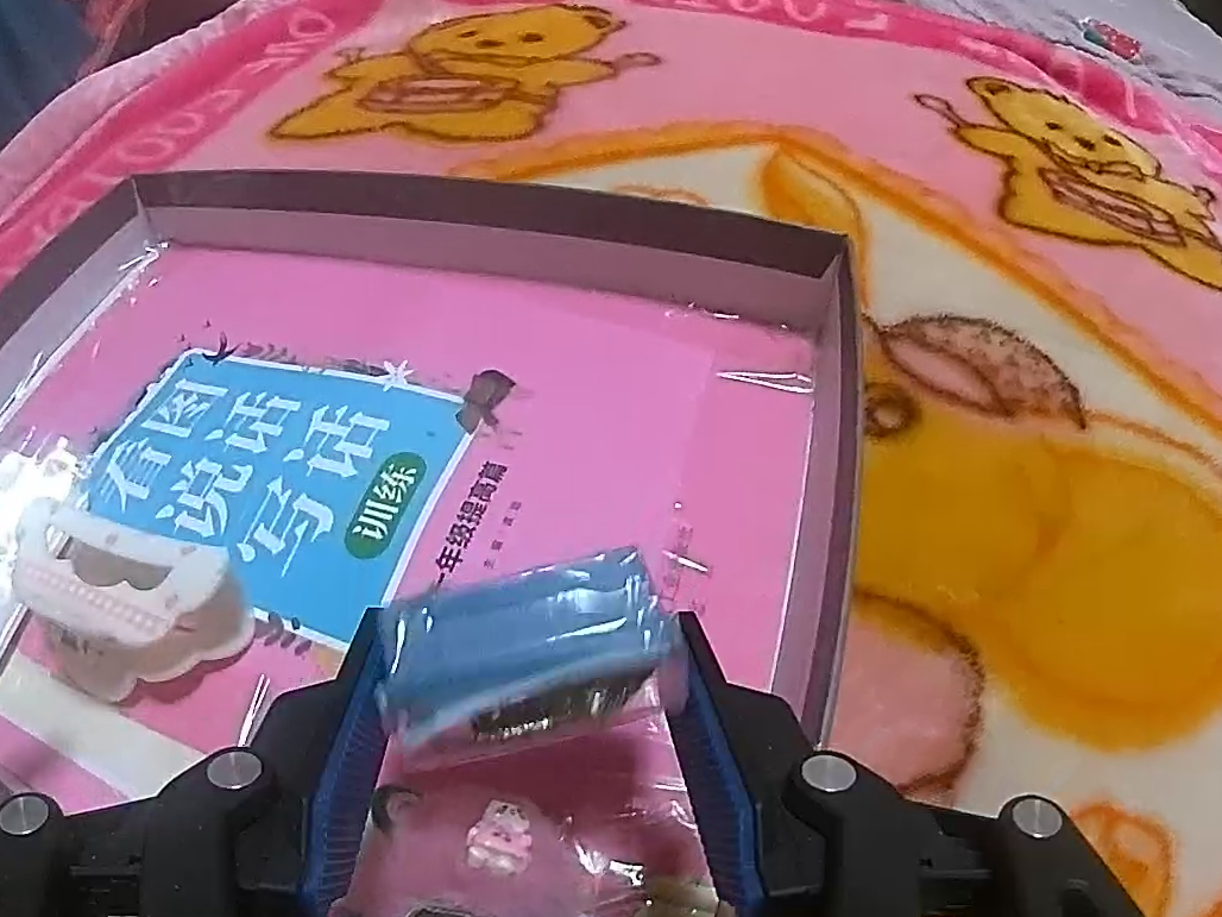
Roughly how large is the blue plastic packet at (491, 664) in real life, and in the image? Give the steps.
Actual size ≈ 4.4 cm
Opposite edges: (380, 691), (674, 620)
Size in the image = sqrt((674 - 380)^2 + (691 - 620)^2) = 302 px
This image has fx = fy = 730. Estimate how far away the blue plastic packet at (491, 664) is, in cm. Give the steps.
Distance from the camera = focal length * actual size / size in the image = 730 * 4.4 / 302 = 10.6 cm
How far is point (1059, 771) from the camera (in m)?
0.13
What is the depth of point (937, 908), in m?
0.06
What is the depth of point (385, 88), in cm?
38.5
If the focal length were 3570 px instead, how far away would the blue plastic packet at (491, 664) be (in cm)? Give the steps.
Distance from the camera = focal length * actual size / size in the image = 3570 * 4.4 / 302 = 52.0 cm
